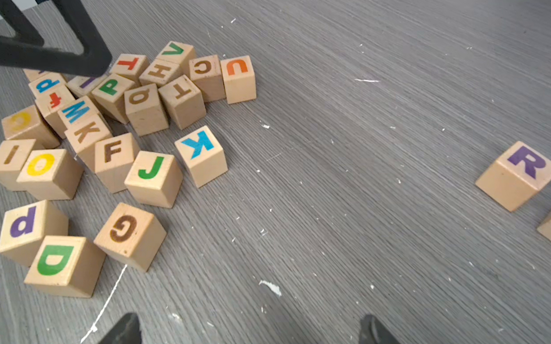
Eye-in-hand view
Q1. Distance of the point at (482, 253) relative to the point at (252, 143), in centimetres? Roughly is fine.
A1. 18 centimetres

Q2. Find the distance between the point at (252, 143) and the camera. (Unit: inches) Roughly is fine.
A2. 10 inches

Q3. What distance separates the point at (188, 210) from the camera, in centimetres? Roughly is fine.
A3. 23 centimetres

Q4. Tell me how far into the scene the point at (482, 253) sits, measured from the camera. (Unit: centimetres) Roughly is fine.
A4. 21 centimetres

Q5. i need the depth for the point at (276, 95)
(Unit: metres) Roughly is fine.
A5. 0.30 metres

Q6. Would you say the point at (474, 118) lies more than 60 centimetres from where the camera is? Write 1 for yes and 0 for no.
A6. 0

